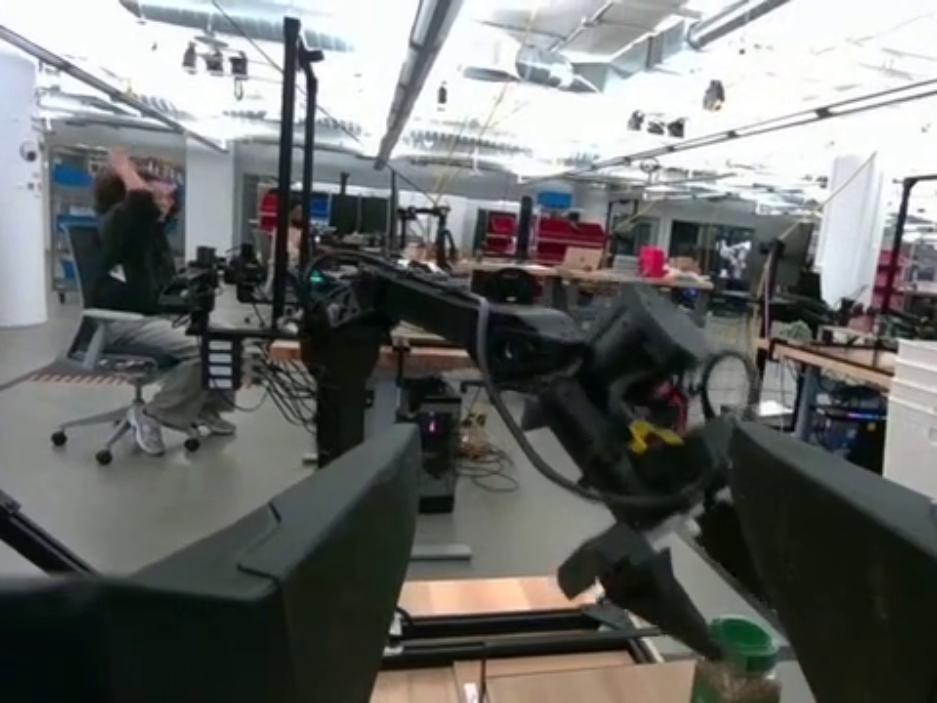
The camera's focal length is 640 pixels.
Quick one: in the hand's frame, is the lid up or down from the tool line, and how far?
27.6 cm down
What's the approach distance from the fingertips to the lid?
~22.9 cm
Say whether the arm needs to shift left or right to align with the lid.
right
